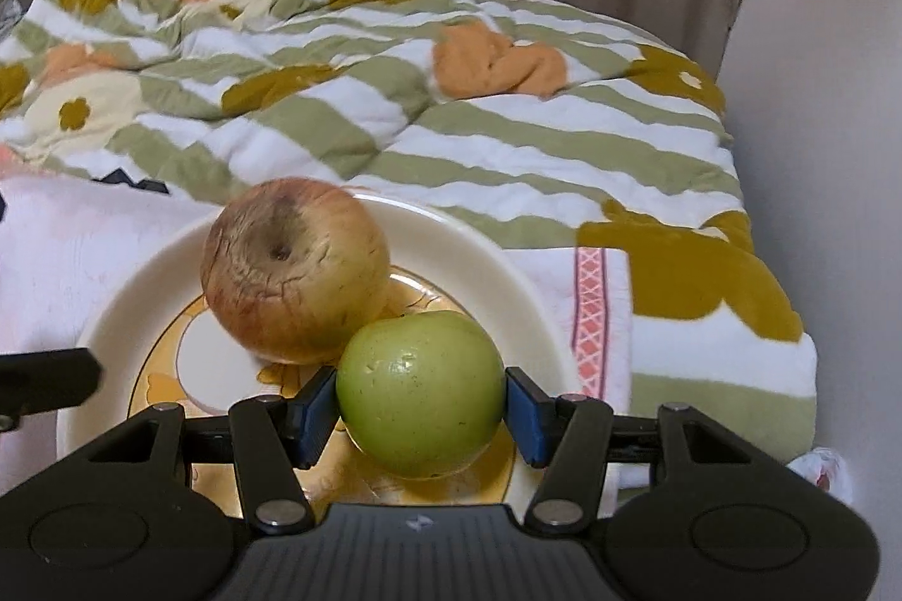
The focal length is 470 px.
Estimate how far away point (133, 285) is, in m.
0.183
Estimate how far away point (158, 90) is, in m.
0.647
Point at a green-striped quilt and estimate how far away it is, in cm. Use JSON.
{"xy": [208, 82], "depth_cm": 66.6}
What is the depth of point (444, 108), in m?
0.654
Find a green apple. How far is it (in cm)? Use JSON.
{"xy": [419, 382], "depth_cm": 11.7}
